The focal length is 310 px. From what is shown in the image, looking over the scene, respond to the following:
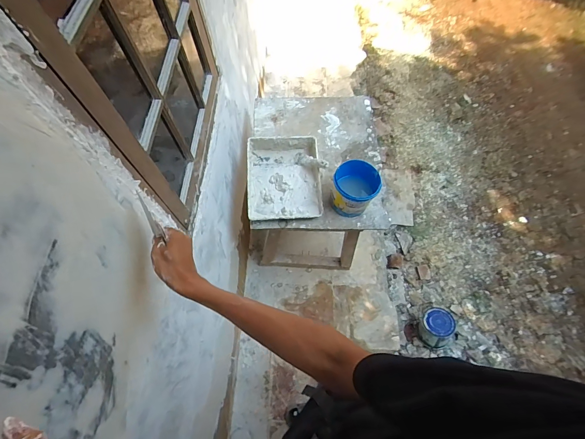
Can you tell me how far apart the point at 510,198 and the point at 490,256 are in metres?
0.497

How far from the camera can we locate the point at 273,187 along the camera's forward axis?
3.976ft

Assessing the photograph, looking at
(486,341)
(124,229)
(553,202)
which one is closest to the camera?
(124,229)

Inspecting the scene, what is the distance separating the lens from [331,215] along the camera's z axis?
118.6cm

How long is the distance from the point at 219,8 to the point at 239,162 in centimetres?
58.4

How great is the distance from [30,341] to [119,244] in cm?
19.9

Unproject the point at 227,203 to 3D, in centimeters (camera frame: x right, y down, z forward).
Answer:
(-25.8, -6.5, 123.5)

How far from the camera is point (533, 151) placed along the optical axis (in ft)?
7.443

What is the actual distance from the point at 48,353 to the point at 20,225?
166mm

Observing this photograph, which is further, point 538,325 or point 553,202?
point 553,202

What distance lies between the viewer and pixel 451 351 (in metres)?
1.581

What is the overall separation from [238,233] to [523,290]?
1.634 meters

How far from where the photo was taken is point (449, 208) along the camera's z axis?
1999 mm

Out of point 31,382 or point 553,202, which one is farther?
point 553,202

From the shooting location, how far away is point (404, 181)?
2.070 metres

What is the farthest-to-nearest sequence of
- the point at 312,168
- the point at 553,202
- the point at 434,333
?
the point at 553,202
the point at 434,333
the point at 312,168

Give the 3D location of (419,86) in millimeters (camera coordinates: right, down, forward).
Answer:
(1049, -1102, 2553)

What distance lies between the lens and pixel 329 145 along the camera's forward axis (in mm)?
1356

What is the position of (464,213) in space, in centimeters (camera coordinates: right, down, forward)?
(112.0, -4.2, 200.6)

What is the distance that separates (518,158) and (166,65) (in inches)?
96.91

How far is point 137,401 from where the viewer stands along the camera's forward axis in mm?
596

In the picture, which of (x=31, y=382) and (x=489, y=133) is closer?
(x=31, y=382)

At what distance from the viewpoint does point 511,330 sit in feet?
5.510
